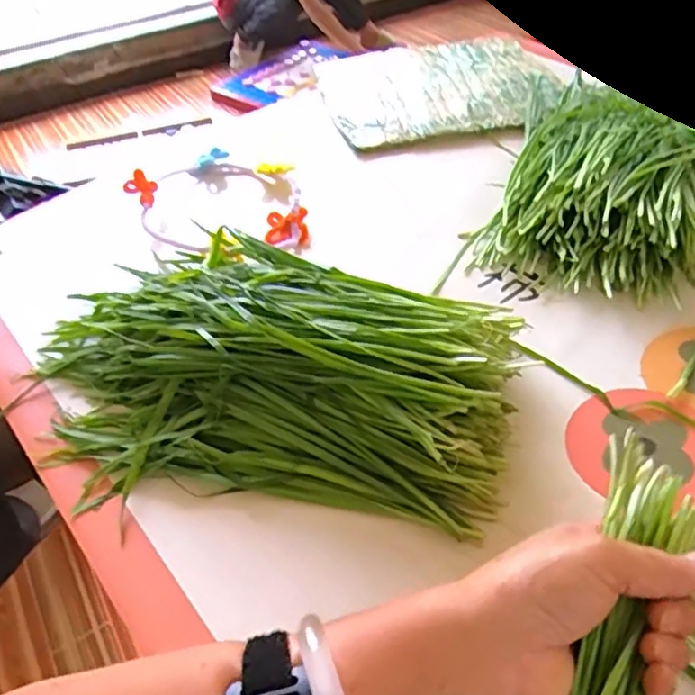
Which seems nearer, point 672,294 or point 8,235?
point 672,294

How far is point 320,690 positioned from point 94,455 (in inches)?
9.83

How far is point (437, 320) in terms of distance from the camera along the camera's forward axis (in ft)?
1.293

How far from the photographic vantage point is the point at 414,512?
0.391 metres

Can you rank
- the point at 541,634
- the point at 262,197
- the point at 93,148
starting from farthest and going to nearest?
the point at 93,148 > the point at 262,197 > the point at 541,634

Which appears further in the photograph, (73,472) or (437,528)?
(73,472)

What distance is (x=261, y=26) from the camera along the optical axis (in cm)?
266.9

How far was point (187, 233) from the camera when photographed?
657mm

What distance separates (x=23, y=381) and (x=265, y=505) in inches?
8.58

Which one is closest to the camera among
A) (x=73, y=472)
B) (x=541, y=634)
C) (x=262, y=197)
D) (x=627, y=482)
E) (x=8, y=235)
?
(x=541, y=634)

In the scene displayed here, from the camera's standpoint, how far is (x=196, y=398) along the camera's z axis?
0.445 metres

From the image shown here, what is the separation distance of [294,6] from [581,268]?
8.134 ft

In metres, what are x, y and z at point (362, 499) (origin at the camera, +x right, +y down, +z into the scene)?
(0.009, 0.092, 0.400)

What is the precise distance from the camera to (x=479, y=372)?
1.264 feet

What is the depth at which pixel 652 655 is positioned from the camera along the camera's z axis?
0.280m

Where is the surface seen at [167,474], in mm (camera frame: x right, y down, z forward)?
(-115, 81, 420)

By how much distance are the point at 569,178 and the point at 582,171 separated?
0.045ft

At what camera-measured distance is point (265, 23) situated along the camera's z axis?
267.3cm

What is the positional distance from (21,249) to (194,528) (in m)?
0.382

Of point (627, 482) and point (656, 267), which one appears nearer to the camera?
point (627, 482)

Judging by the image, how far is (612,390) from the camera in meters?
0.454

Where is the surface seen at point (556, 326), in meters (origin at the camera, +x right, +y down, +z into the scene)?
(0.160, -0.016, 0.503)

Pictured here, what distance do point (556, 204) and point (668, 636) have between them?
1.198 ft
